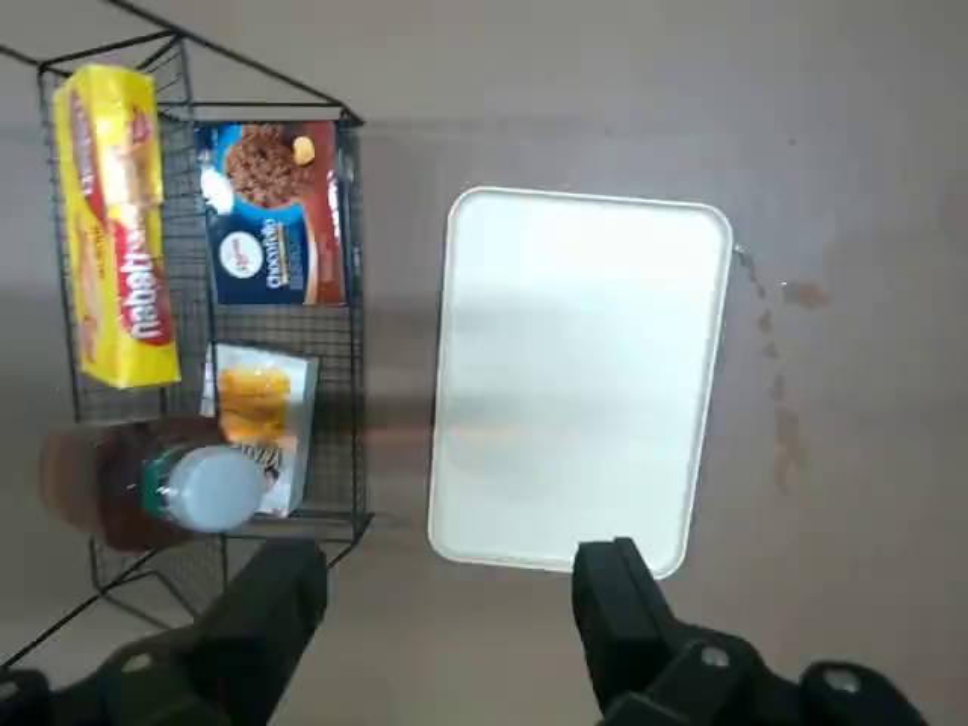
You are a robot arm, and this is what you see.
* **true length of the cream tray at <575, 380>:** 39 cm
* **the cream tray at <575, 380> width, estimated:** 27 cm
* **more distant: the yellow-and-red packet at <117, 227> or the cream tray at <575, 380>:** The cream tray
